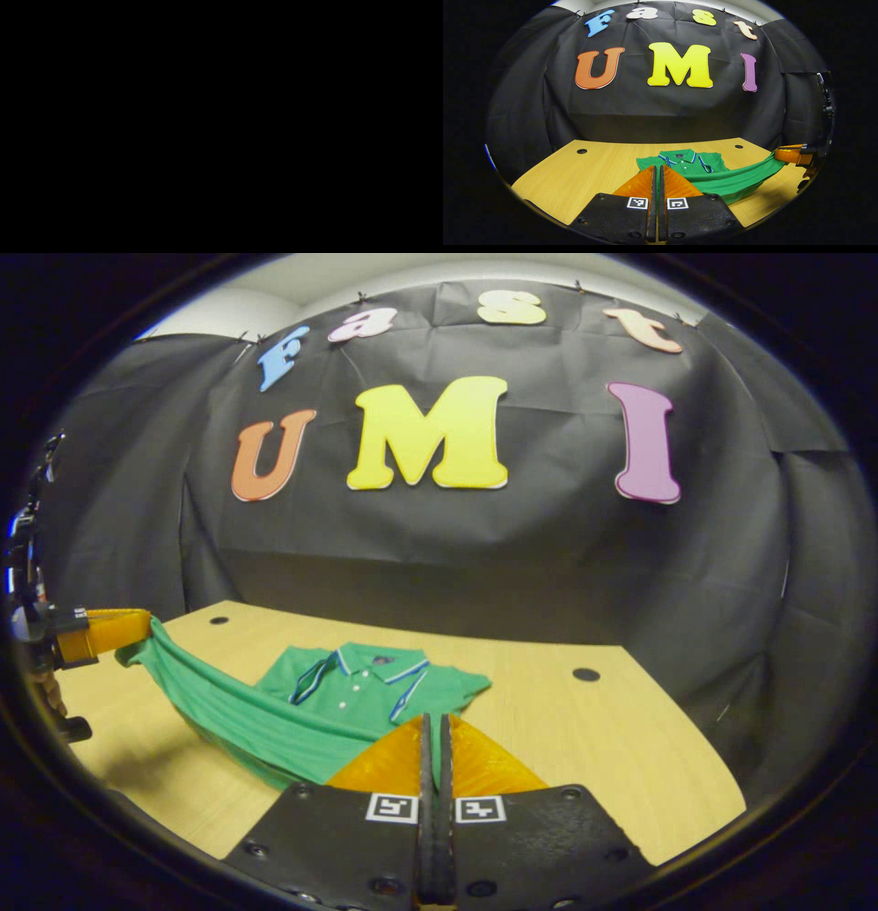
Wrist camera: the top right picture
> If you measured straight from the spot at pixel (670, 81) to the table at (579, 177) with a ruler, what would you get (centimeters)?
about 62.5 cm
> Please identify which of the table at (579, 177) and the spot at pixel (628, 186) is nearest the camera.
the spot at pixel (628, 186)
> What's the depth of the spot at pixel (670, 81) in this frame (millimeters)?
about 525 mm
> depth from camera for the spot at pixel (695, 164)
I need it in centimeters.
about 37.8 cm
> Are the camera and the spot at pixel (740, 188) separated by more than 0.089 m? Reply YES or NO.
YES
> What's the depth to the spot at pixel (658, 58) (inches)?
about 19.3 in
